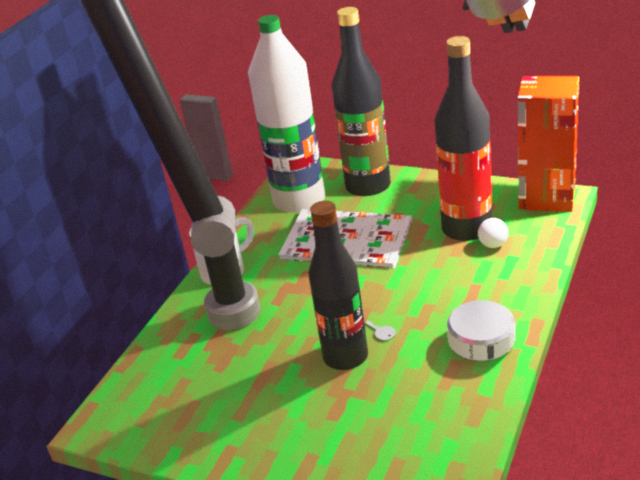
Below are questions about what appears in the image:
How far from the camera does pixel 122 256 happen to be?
173.8 centimetres

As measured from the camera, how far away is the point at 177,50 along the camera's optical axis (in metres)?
4.189

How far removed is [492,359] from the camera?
1.166 metres

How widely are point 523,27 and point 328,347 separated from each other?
45.3cm

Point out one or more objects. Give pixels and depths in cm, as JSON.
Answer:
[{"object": "key", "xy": [383, 332], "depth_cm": 123.5}]

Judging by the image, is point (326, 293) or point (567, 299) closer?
point (326, 293)

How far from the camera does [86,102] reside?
1.582m

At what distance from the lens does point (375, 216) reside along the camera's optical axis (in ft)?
4.743

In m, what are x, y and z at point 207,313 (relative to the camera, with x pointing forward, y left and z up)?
(1.287, 0.155, -0.101)

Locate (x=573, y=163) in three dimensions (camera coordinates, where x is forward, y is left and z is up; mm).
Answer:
(1354, -368, 111)

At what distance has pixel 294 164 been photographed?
1449mm

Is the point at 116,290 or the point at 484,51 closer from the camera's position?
the point at 116,290

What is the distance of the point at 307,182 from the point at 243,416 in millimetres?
455

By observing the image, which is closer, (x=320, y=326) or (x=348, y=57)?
(x=320, y=326)

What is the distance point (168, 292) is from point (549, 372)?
3.197 feet

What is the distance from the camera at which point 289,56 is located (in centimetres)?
136.9

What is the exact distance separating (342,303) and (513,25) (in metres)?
0.385

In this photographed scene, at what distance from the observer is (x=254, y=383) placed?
1193 millimetres
